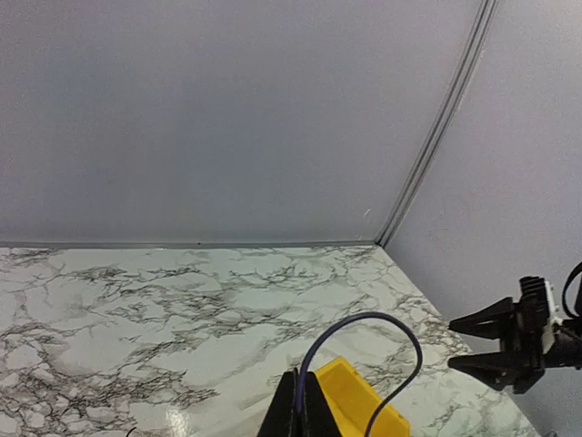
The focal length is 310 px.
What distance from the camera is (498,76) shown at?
58.2 cm

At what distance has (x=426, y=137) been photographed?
0.755m

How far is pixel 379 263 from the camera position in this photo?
79.2 centimetres

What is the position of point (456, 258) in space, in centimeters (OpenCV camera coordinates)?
(40.8, 8.5, 71.2)

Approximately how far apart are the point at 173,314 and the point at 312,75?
492 millimetres

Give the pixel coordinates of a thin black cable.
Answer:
(368,314)

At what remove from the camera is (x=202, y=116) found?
496 millimetres

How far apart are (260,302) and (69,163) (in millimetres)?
430

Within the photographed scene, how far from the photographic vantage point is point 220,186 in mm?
593

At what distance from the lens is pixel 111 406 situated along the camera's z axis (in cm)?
29.6

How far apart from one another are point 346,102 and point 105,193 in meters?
0.511

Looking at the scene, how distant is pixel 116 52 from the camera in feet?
1.210

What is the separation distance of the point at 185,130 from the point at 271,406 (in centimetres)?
51.3

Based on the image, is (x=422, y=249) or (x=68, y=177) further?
(x=422, y=249)

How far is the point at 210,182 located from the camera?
579 millimetres

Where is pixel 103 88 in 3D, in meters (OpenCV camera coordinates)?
(-0.309, -0.217, 0.391)

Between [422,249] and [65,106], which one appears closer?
[65,106]
